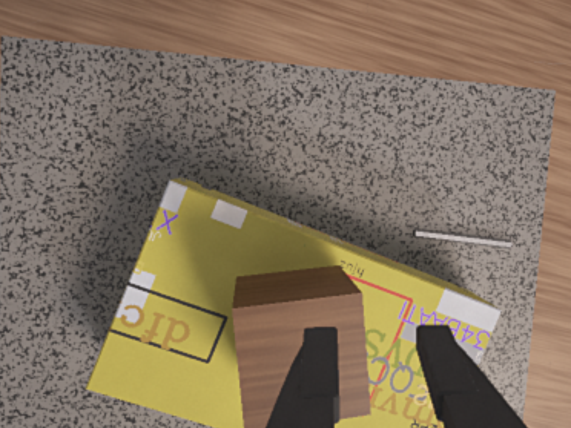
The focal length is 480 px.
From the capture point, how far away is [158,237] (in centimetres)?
21.4

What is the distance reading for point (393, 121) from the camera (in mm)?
253

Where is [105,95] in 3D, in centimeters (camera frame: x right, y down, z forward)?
(-8.7, -5.8, 24.2)

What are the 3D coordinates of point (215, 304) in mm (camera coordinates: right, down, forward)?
(-30, 40, 219)

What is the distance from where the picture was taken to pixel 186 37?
0.794ft

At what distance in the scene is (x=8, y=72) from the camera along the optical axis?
9.39 inches

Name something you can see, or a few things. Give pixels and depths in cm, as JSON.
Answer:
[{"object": "box", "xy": [194, 332], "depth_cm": 22.0}, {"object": "cube", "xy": [280, 333], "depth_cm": 17.4}]

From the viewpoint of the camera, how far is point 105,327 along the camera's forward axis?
10.05 inches

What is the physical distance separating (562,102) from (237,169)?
186 millimetres

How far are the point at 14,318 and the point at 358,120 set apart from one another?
19.8 centimetres

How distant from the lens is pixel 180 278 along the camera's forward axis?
217 millimetres

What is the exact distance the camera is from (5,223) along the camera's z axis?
0.808 feet

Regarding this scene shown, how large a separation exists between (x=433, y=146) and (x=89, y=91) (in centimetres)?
17.7

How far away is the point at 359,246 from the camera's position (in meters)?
0.260
